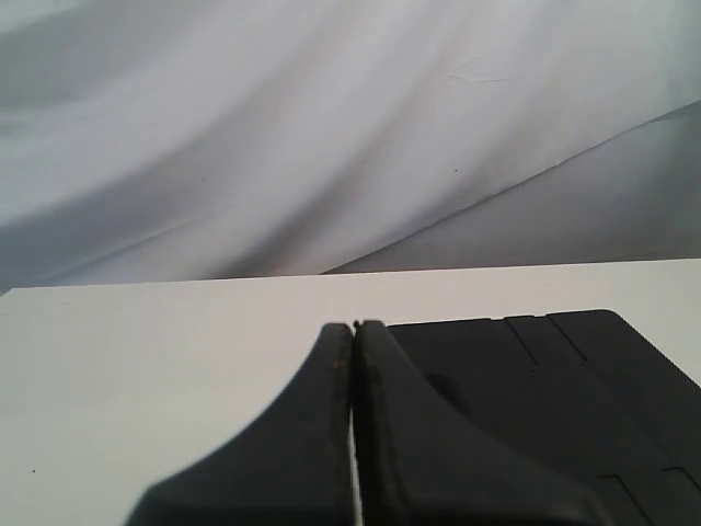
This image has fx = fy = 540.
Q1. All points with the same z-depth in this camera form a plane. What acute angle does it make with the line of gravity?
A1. ~24 deg.

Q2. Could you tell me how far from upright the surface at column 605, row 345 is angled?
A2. ~86 deg.

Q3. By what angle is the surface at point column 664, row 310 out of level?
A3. ~0 deg.

